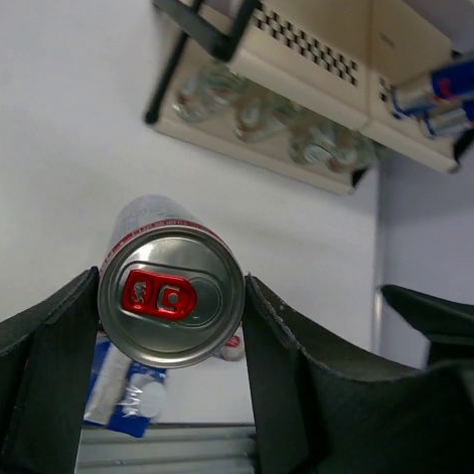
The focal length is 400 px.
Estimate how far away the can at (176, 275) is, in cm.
13.8
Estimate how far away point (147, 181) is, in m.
0.616
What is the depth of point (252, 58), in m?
0.444
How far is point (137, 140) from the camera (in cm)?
61.6
